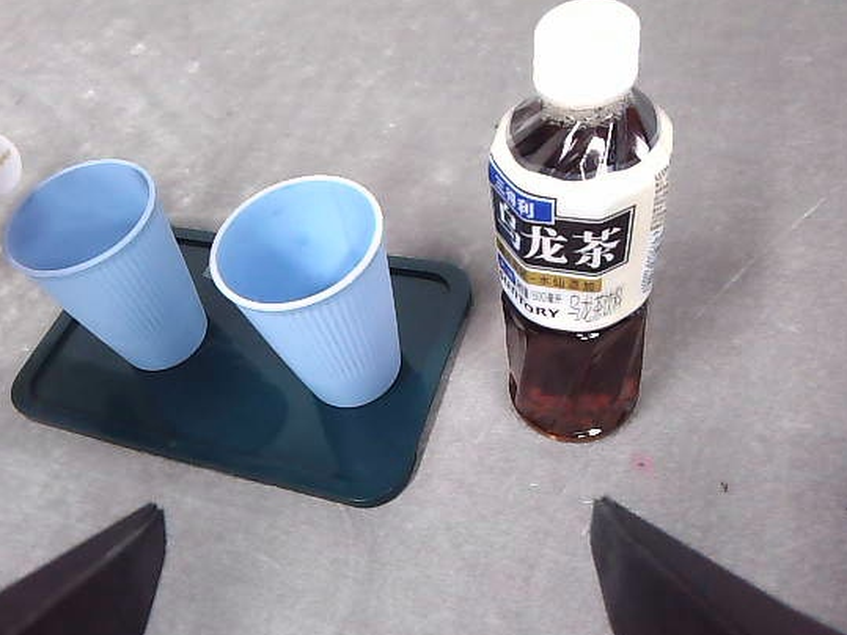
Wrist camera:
Q: For someone facing the camera, would it be right to tell them the blue cup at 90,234 is on their left compared to the dark tea bottle at 582,151?
A: No
Q: Looking through the camera, which side of the blue cup does the white cap at 586,43 not sit on, right or left?
A: Left
Q: Suppose a fan blew on the black tray at 230,411 from the side that faces away from the centre of the picture. Which way would it get pushed, right or left?
A: Right
Q: If the blue cup were put where the white cap at 586,43 is and the white cap at 586,43 where the blue cup is, would the white cap at 586,43 be moving toward the camera?
A: No
Q: Swiping the dark tea bottle at 582,151 toward the gripper: left or right, from the camera's view?
A: Left
